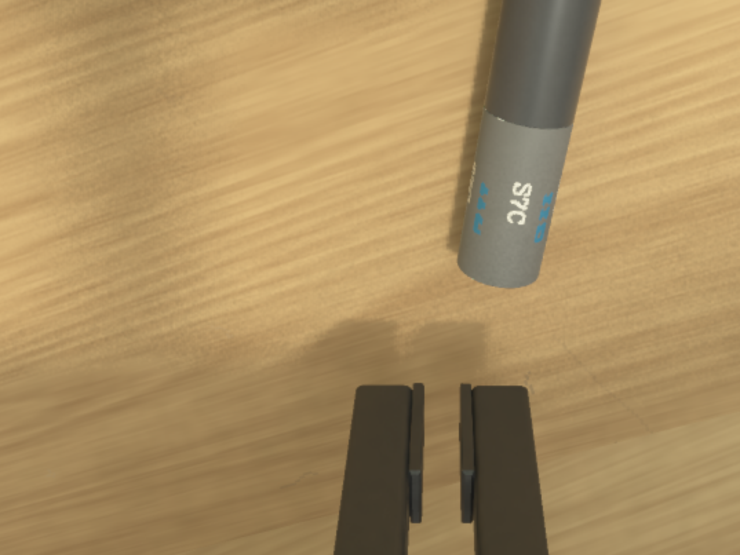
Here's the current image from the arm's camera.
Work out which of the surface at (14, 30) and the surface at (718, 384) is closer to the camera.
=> surface at (14, 30)
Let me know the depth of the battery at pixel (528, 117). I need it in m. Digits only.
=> 0.126
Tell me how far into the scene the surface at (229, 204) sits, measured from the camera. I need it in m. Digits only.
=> 0.154
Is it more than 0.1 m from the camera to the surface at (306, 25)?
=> yes
